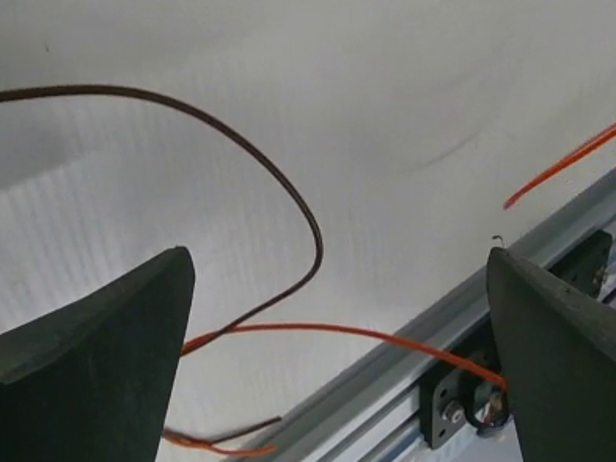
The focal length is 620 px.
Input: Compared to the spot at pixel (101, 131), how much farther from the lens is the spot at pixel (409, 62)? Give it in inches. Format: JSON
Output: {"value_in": 2.6}
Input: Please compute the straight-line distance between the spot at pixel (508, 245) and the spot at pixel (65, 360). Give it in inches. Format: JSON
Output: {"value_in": 12.5}
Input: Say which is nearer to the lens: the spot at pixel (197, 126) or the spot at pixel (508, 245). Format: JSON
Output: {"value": "spot at pixel (197, 126)"}
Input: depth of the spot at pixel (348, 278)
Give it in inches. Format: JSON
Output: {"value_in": 10.9}
